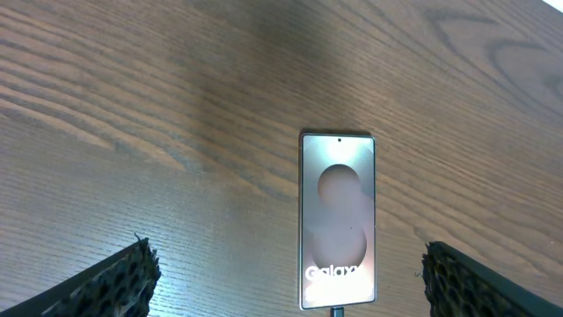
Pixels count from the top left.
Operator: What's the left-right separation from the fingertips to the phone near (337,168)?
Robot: 5 cm right, roughly.
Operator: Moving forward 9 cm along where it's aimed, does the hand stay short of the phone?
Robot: yep
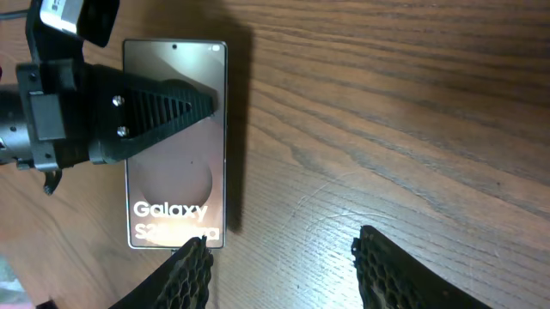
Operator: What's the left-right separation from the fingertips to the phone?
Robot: 7 cm left, roughly.
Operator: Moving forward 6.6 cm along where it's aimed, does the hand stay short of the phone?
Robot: yep
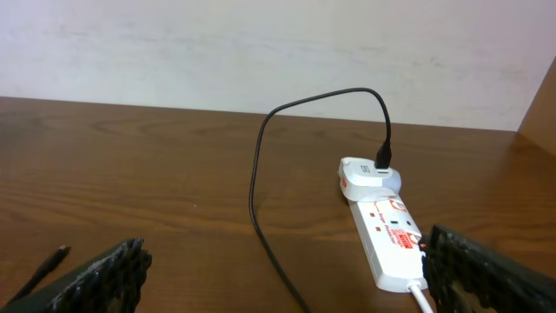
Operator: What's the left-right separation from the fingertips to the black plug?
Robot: 13 cm right, roughly.
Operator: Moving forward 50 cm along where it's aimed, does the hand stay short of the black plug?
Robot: nope
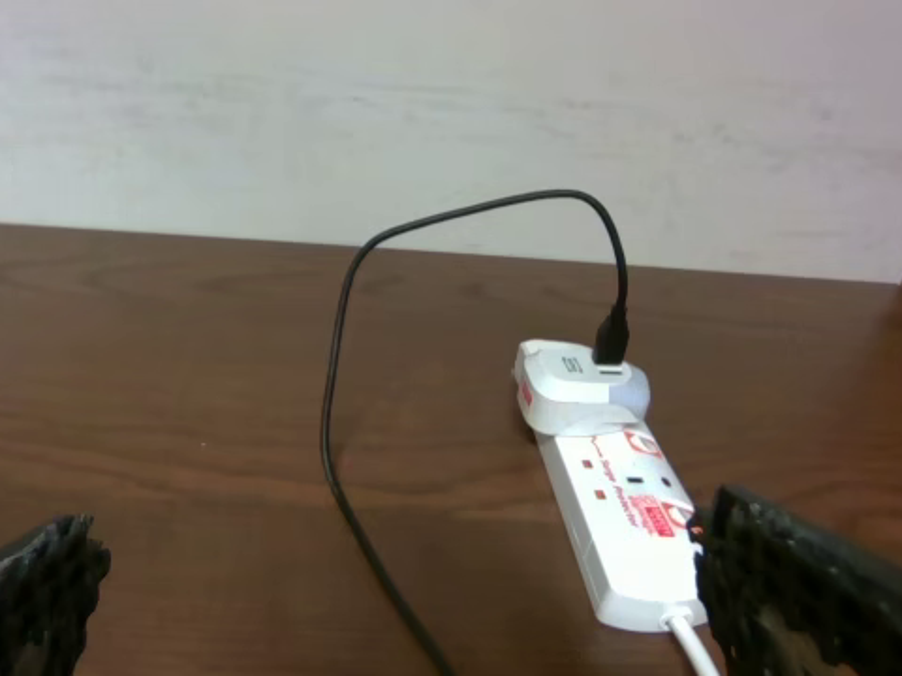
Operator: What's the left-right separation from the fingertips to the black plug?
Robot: 13 cm right, roughly.
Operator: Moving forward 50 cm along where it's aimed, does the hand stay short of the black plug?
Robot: nope
